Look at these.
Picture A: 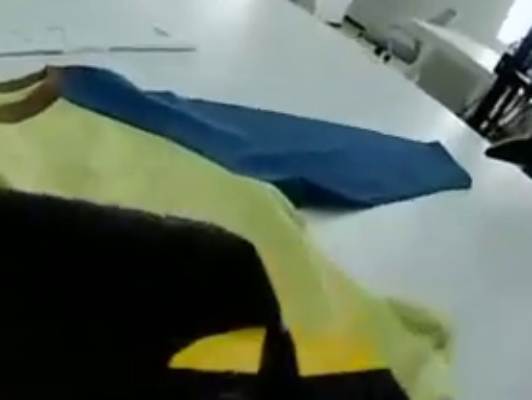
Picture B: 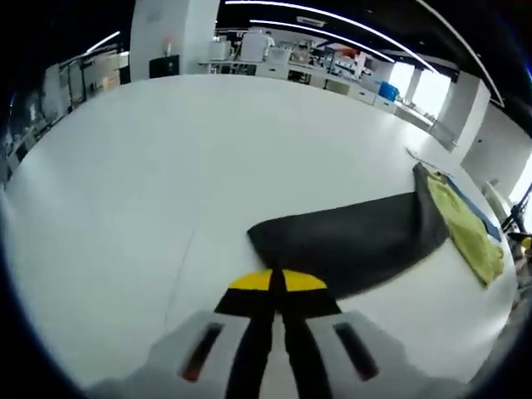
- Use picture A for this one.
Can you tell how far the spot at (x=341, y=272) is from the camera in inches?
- 9.6 inches
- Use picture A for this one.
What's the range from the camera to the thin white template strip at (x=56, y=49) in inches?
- 12.4 inches
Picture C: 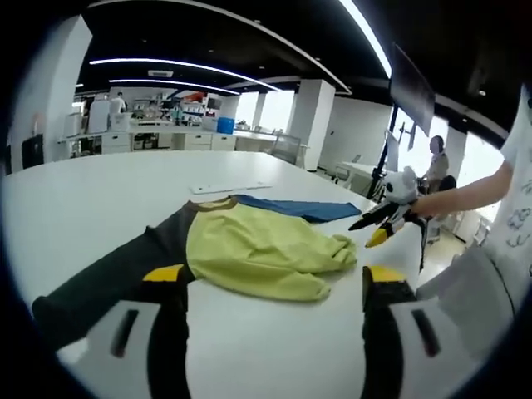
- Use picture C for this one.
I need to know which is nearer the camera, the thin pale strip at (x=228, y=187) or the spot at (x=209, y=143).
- The thin pale strip at (x=228, y=187)
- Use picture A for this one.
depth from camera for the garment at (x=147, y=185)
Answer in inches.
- 9.1 inches
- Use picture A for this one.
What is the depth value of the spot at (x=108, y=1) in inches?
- 17.5 inches
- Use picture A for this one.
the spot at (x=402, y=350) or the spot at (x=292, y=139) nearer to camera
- The spot at (x=402, y=350)
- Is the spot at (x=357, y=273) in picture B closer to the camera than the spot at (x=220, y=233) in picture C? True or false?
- True
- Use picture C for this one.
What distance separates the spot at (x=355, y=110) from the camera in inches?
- 174.1 inches
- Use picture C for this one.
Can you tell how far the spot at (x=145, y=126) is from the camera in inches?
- 86.7 inches
